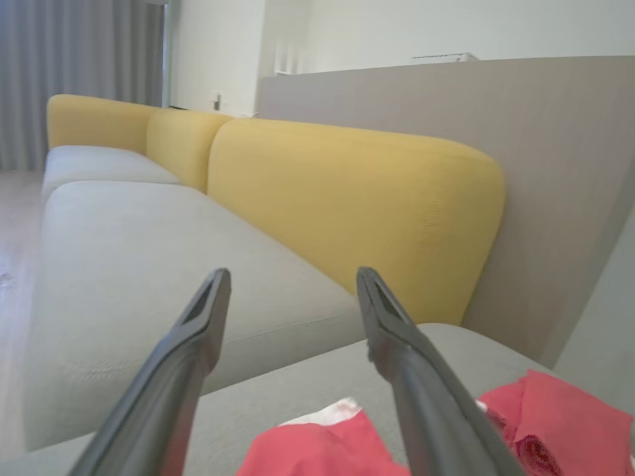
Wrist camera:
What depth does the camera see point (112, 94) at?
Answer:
276.0 cm.
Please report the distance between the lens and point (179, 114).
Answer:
177.1 cm.
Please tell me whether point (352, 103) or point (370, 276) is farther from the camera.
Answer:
Point (352, 103).
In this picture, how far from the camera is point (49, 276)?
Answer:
53.2 cm.
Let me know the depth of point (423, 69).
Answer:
96.4 cm.
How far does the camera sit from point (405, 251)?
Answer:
65.8 cm.
